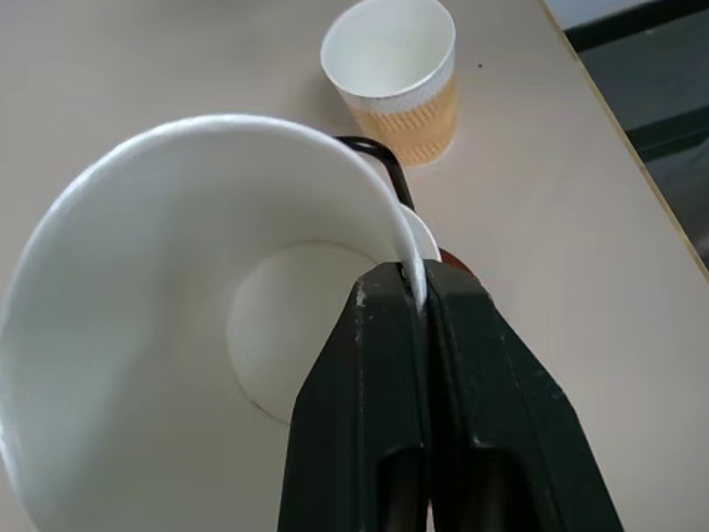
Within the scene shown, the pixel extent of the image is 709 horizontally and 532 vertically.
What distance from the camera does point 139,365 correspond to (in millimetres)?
129

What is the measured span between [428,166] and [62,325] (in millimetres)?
284

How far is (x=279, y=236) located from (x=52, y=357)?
0.203 ft

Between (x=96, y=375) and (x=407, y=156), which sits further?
(x=407, y=156)

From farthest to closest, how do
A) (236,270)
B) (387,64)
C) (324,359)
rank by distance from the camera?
1. (387,64)
2. (236,270)
3. (324,359)

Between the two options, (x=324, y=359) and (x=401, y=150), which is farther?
(x=401, y=150)

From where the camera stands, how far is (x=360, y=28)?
321mm

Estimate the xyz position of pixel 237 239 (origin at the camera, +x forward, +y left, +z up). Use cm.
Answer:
(14.3, 2.9, 0.7)

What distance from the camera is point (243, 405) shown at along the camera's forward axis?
15.3 centimetres

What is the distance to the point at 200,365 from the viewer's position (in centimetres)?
14.9

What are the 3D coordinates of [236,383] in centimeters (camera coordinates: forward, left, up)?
(15.7, 3.1, -3.1)

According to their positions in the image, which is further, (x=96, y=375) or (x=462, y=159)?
(x=462, y=159)

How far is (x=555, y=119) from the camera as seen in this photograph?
0.35m

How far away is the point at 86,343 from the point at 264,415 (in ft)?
0.18

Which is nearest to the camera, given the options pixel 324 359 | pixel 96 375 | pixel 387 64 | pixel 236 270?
pixel 324 359

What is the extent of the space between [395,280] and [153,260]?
0.07 meters

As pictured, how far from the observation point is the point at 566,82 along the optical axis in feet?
1.18

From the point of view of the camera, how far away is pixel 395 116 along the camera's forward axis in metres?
0.30

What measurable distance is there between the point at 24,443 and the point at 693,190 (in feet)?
1.76

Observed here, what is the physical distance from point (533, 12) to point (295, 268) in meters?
0.32

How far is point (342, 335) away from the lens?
2.82 inches

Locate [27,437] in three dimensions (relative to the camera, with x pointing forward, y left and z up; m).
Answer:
(0.096, 0.054, -0.028)

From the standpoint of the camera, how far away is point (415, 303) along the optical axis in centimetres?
8.0
